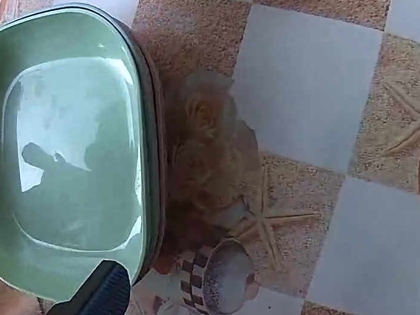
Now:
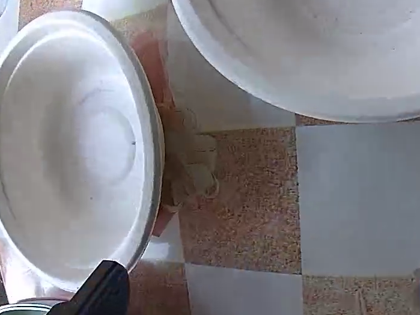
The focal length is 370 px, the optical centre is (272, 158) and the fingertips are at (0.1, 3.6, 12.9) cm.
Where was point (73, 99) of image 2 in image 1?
out of view
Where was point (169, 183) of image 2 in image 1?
out of view
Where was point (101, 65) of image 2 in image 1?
out of view
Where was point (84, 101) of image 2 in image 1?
out of view
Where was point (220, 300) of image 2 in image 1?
[278, 49]
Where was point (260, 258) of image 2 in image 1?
[343, 7]
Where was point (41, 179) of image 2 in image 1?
out of view
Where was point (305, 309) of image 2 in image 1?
[376, 71]
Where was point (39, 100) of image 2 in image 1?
out of view
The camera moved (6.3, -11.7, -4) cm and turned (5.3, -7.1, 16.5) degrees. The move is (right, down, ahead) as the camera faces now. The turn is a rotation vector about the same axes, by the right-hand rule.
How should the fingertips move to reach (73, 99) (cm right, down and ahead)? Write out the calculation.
In image 1: out of view, so can't triangulate
Depth by eye ≈ 18.8 cm
Right of the camera ≈ -11.4 cm
Down from the camera ≈ -3.4 cm
From the fingertips = (right, down, depth) - fingertips = (-11.4, -3.4, 18.8) - (0.1, 3.6, 12.9) = (-11.5, -7.0, 5.9) cm
Between the fingers? no
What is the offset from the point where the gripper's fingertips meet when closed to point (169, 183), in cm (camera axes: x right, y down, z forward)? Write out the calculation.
In image 1: out of view, so can't triangulate
Depth by eye ≈ 17.7 cm
Right of the camera ≈ -5.1 cm
Down from the camera ≈ 1.2 cm
From the fingertips = (right, down, depth) - fingertips = (-5.1, 1.2, 17.7) - (0.1, 3.6, 12.9) = (-5.2, -2.4, 4.8) cm
Between the fingers? no
